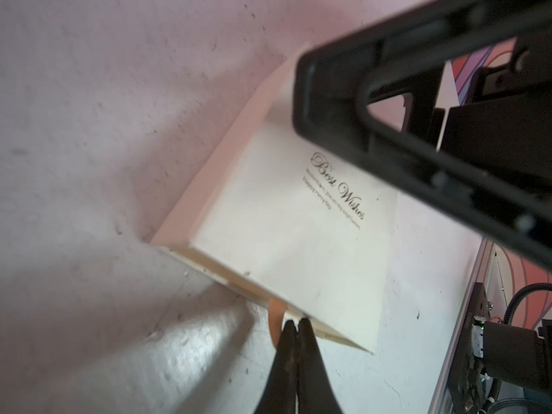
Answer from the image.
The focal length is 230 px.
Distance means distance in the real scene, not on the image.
1. If I drew a straight line from the point at (519,283) to the point at (183,375), how long would it be?
27.9 inches
2. I need to know which of the point at (37,387) and the point at (183,375) is farther from the camera.
the point at (183,375)
3. How far off is the point at (104,205) from whoever took this picture?
3.0 inches
4. Estimate the camera's range to the point at (458,290).
11.7 inches
5. Say the depth of the point at (519,283).
18.9 inches
6. What distance separates the point at (211,75) from the camera?
4.0 inches
7. What distance separates the point at (104,205) from the point at (254,218)?
1.8 inches
